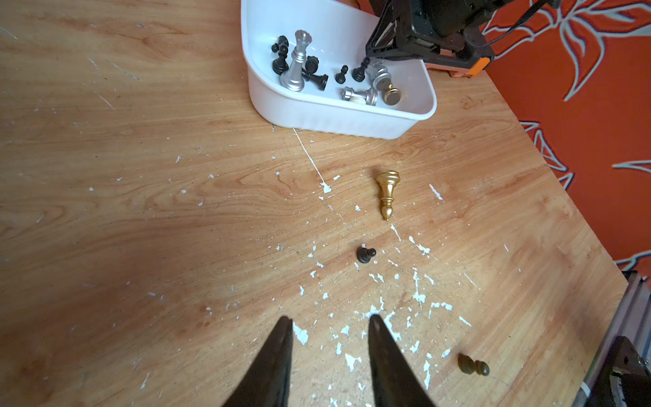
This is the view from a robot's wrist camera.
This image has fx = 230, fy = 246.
Turned upside down, would this picture show the gold bishop on the gripper's right?
[A] no [B] yes
-> A
Want the dark pawn near [474, 367] closer to the image centre? Push it from which side, left or right?
[A] right [B] left
-> A
Suppose the photo fades out column by column, beginning on the right. Is the dark pawn near [474, 367] gone before the middle of the picture?
[A] yes [B] no
-> A
From the camera's view, which way should the gripper move to reach the gold bishop: right or left?
[A] right [B] left
-> A
